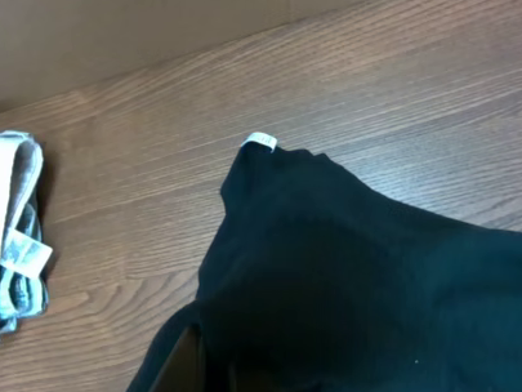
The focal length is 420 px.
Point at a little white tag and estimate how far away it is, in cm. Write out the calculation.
Position in the image: (27, 253)
Endpoints: (6, 246), (44, 265)
Size in pixels = √((44 − 6)² + (265 − 246)²) = 42 px
Physical size ≈ 4.2 cm
Distance = focal length × physical size ÷ size in pixels = 420 × 4.2 ÷ 42 = 42.0 cm
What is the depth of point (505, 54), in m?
0.426
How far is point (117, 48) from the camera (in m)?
0.460
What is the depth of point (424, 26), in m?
0.451
